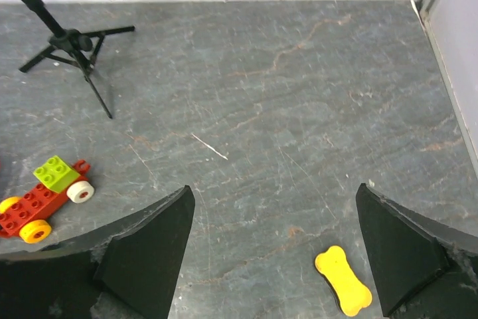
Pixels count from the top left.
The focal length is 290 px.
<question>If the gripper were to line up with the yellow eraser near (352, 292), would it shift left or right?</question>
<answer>Right, as far as I can tell.</answer>
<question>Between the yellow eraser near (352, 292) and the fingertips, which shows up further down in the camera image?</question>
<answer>The yellow eraser near (352, 292) is further down in the camera image.</answer>
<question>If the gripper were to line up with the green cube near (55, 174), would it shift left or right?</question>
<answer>Left, as far as I can tell.</answer>
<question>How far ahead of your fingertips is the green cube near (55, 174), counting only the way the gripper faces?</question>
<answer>Looks like 12 cm.</answer>
